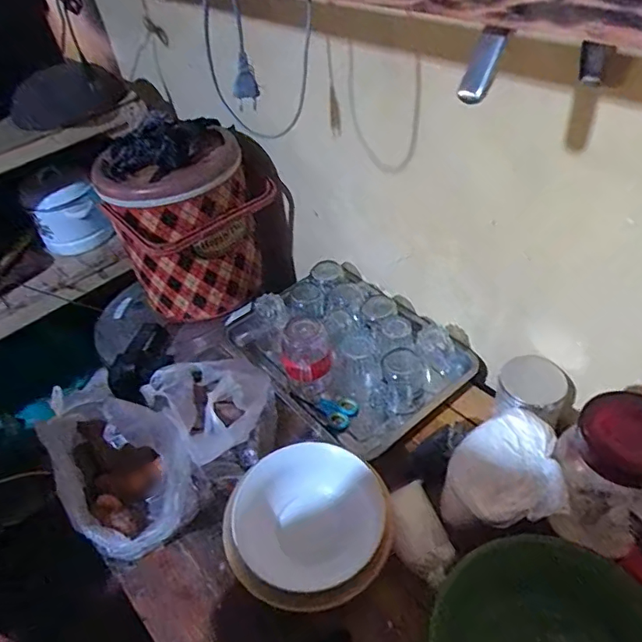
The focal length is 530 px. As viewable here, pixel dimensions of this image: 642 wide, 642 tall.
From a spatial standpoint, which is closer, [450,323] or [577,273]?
[577,273]

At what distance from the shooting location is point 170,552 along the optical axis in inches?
27.66

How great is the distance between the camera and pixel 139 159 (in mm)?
1031

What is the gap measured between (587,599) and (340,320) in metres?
0.506

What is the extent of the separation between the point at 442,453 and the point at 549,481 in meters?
0.173

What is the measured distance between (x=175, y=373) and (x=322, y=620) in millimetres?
411

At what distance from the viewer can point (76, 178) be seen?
1243 millimetres

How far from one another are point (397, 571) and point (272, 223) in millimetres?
689

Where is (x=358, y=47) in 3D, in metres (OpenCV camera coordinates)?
(0.055, -0.401, 0.772)

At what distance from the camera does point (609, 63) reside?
0.493 m

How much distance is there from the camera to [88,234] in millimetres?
1410

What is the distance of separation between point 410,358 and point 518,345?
0.161 m

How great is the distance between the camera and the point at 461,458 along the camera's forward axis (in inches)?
26.63

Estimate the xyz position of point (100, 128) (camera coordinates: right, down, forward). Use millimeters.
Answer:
(-505, -442, 1210)

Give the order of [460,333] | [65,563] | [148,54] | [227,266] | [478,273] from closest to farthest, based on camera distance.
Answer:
1. [478,273]
2. [460,333]
3. [227,266]
4. [148,54]
5. [65,563]

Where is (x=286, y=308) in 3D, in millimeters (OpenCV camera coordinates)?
(-63, -23, 961)

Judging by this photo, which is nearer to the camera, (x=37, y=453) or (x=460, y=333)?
(x=460, y=333)

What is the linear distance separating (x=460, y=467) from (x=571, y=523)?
15.9 centimetres

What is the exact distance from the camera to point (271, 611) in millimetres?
639

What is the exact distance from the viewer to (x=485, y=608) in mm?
580

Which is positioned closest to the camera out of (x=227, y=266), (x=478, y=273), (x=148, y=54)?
(x=478, y=273)

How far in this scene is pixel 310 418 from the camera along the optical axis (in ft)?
2.874
